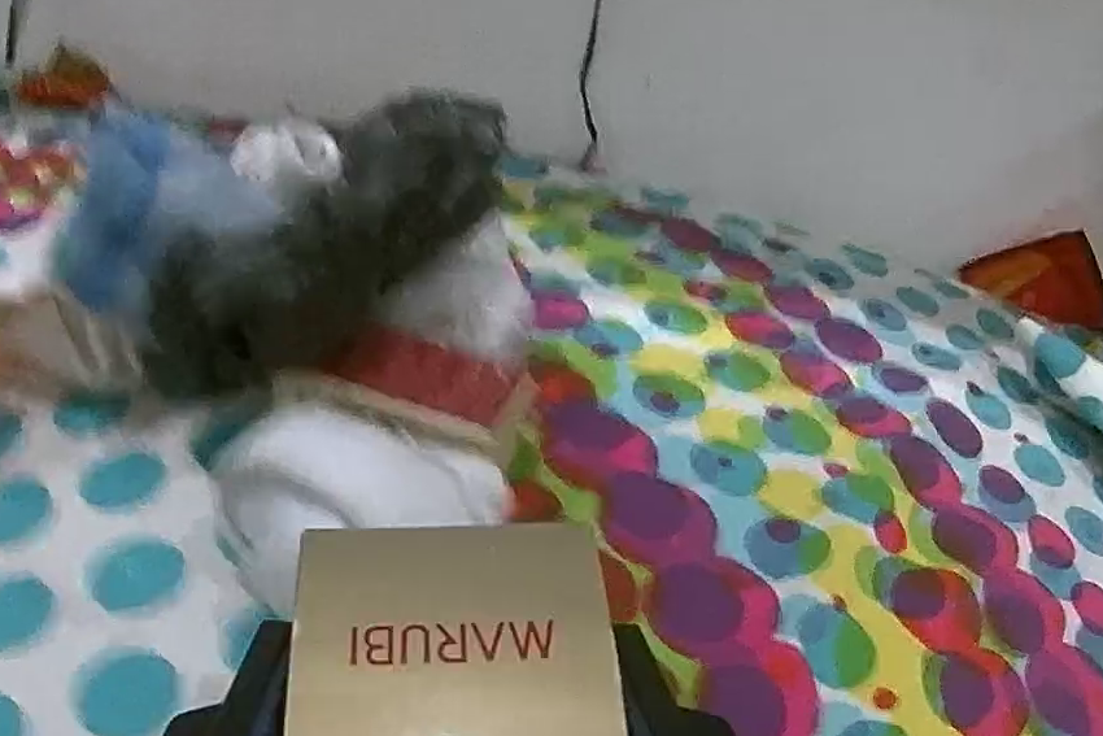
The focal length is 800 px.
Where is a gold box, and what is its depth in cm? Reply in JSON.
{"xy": [456, 682], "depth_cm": 9.9}
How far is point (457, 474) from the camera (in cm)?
15.9
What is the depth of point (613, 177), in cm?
38.3
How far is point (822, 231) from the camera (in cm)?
36.5
